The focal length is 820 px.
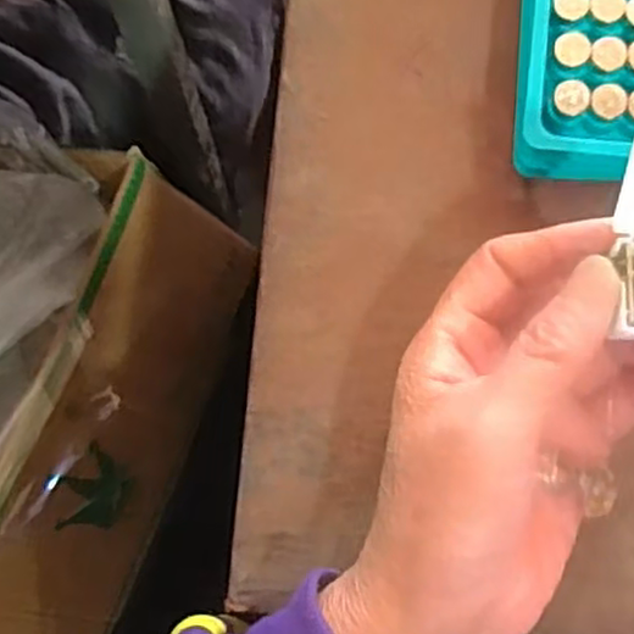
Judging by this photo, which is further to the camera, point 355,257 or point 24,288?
point 24,288

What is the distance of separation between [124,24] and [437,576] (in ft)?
1.478

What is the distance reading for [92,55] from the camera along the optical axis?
0.750m

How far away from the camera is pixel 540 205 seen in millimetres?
299

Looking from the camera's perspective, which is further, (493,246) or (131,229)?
(131,229)

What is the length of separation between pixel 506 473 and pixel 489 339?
48 millimetres

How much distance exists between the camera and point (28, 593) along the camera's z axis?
52.1 centimetres

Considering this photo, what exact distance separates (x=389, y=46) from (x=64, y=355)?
0.302m

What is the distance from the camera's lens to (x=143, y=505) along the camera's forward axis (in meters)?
0.596

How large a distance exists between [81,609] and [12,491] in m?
0.119

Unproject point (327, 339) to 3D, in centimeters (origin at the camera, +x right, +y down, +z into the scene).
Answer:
(0.3, 0.8, 29.1)

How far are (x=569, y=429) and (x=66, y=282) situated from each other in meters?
0.324

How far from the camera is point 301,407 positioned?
11.25 inches

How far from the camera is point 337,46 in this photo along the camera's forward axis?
1.032 feet

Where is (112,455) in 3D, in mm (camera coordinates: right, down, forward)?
(-144, 97, 564)

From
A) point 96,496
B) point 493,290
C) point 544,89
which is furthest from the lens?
point 96,496

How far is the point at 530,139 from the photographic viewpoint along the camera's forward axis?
0.284m

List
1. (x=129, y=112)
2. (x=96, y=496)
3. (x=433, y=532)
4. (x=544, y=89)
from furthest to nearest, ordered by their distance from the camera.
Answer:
(x=129, y=112) → (x=96, y=496) → (x=544, y=89) → (x=433, y=532)

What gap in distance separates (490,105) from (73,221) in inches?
10.94

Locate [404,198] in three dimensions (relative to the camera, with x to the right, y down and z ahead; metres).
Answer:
(0.031, -0.041, 0.302)

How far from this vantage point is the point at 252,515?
0.911 feet

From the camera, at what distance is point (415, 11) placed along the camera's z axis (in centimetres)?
31.7

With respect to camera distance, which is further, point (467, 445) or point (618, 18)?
point (618, 18)
